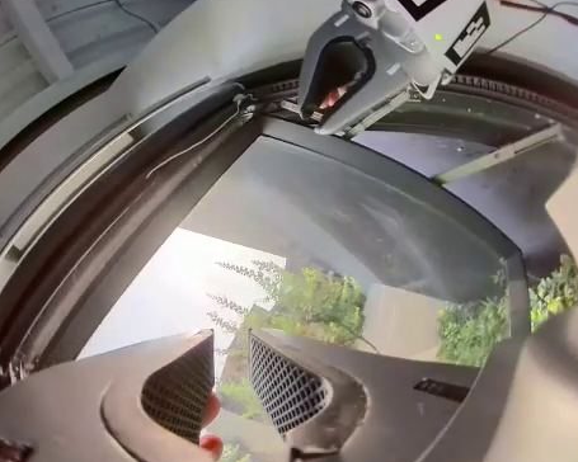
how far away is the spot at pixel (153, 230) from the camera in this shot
0.235 metres
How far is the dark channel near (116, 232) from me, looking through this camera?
0.188 metres
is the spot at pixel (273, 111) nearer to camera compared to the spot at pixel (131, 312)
no
